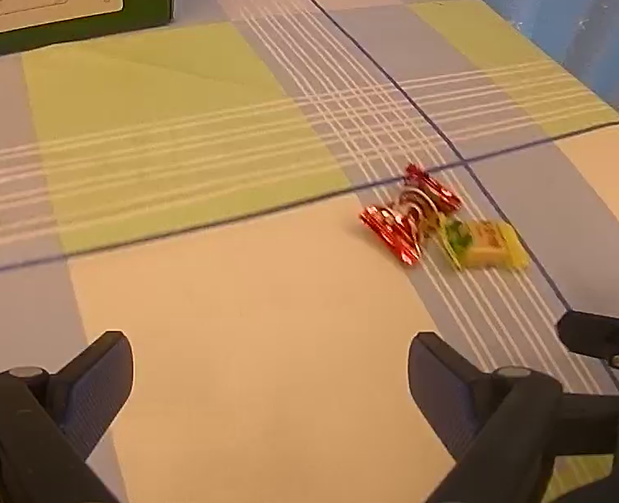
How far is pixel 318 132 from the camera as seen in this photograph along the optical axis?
1.129 ft

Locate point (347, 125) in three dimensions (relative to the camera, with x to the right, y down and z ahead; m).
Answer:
(0.022, -0.072, 0.351)

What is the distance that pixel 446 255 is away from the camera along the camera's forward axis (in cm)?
30.1

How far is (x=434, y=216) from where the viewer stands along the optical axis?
30.5 centimetres

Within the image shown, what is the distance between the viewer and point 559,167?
35.9 cm

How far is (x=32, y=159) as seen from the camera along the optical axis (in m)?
0.297

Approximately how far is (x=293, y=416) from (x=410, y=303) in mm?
79

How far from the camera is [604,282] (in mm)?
304

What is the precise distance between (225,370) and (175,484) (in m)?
0.053

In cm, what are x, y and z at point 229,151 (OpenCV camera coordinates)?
(-4.2, -5.3, 32.4)

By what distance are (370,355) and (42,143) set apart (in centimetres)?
20.3

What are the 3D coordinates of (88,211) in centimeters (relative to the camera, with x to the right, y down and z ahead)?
(-10.6, -1.8, 28.2)

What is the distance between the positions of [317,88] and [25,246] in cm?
20.0

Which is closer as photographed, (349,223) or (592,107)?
(349,223)

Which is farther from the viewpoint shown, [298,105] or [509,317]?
[298,105]

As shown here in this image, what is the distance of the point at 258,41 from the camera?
39.5cm

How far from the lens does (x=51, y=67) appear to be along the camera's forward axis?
1.137ft

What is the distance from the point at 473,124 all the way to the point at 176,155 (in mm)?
184

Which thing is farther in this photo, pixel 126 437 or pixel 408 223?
pixel 408 223

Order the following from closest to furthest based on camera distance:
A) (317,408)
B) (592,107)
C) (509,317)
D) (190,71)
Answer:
(317,408), (509,317), (190,71), (592,107)

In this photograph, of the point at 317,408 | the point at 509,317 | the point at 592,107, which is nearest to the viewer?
the point at 317,408

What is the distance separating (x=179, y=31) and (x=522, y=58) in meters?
0.258

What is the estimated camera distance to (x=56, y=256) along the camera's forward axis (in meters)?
0.263
